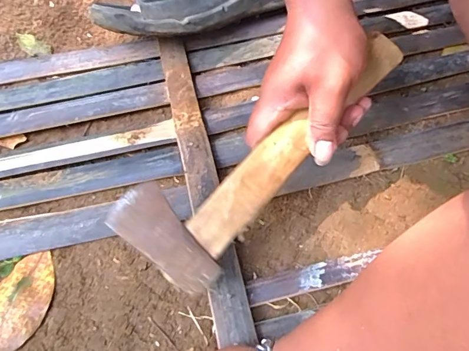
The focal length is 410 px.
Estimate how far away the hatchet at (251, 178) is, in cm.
32.8
